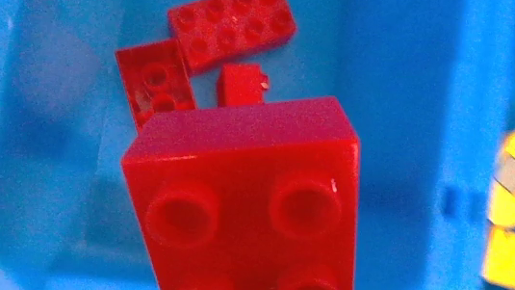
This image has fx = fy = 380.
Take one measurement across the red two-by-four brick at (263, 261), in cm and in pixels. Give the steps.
Physical span ≈ 3.1 cm
Opposite edges: (152, 261), (353, 261)
Span in the image = 353 - 152 = 201 px
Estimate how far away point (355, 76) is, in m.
0.20
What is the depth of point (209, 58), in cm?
19.7
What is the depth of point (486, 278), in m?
0.22
